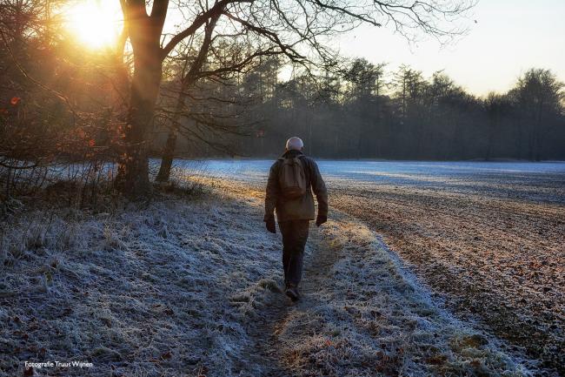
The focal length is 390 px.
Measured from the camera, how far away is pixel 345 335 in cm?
410

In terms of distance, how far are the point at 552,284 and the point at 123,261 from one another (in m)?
6.15

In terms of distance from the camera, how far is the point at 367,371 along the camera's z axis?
352 centimetres

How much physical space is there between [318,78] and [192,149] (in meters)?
4.95

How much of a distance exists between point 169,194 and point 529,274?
8771mm

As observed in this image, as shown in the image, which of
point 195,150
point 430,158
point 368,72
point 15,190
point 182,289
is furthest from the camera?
point 430,158

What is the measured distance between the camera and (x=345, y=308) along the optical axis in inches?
192

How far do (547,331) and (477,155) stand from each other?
248 feet

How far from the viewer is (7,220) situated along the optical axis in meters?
5.86

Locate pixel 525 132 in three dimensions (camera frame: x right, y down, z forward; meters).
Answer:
(43.29, -9.91, 70.25)

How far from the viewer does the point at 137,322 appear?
4074mm

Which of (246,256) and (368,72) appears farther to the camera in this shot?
(368,72)

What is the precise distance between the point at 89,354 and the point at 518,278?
599 centimetres

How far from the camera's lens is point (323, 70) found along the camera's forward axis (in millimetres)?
10578

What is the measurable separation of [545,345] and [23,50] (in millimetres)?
7592

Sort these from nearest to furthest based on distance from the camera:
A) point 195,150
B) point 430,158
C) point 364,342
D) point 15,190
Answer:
point 364,342 → point 15,190 → point 195,150 → point 430,158

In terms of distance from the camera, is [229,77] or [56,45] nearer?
[56,45]

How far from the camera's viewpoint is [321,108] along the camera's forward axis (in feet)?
217

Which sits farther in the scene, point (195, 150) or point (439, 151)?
point (439, 151)

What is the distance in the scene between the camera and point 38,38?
4.99m

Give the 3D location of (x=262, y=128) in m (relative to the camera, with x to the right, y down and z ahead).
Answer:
(-0.60, -1.84, 12.11)

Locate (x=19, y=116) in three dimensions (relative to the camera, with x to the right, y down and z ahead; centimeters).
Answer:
(-433, -119, 650)

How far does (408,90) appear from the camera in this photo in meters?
70.8
